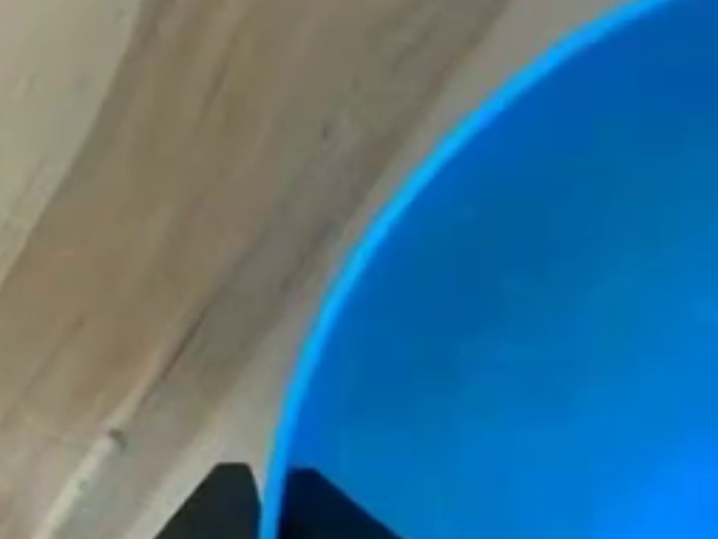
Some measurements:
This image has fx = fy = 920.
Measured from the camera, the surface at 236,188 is 0.13 metres away.
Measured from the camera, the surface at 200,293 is 0.13 metres away.
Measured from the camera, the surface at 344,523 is 0.09 metres away.
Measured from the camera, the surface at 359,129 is 0.13 metres away.
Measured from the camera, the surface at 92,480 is 0.13 metres away.
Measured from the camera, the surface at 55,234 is 0.12 metres away.
